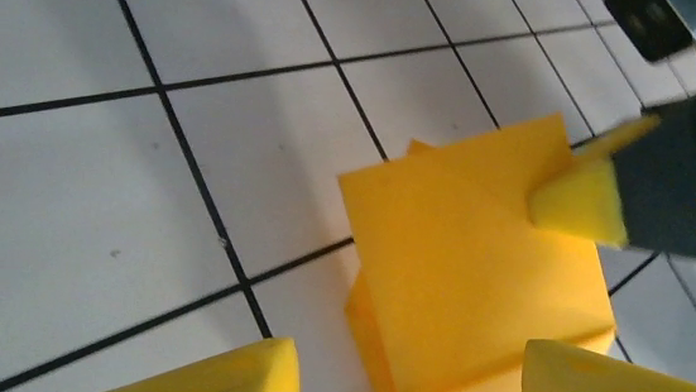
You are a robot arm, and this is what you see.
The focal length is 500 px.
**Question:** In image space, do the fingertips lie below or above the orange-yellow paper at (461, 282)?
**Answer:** The fingertips appear below the orange-yellow paper at (461, 282) in the picture.

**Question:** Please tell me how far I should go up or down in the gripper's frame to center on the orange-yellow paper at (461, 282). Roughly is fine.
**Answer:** Go 5 cm down.

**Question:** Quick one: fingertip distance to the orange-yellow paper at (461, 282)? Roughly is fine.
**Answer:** About 11 cm from the orange-yellow paper at (461, 282).

